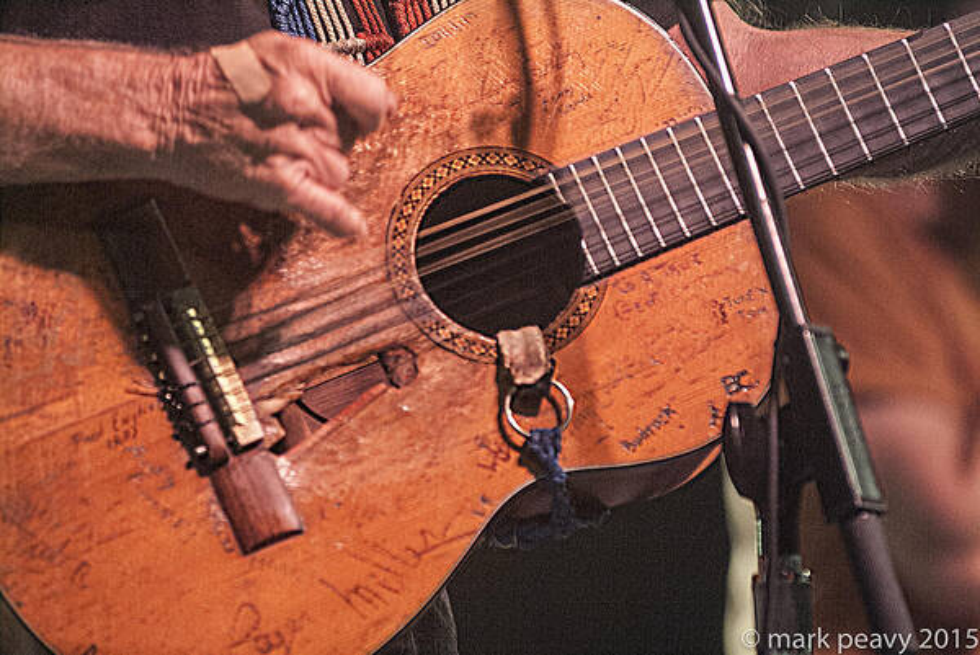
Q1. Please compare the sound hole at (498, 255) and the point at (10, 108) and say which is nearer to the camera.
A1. The point at (10, 108).

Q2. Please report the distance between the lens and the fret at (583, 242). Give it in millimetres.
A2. Approximately 544 mm.

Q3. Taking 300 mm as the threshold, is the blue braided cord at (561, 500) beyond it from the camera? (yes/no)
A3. Yes.

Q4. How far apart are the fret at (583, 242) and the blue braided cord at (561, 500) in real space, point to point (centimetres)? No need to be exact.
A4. Approximately 13 cm.

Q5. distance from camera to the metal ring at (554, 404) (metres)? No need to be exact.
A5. Approximately 0.53 m.

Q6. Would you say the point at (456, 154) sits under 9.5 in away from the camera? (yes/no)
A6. No.

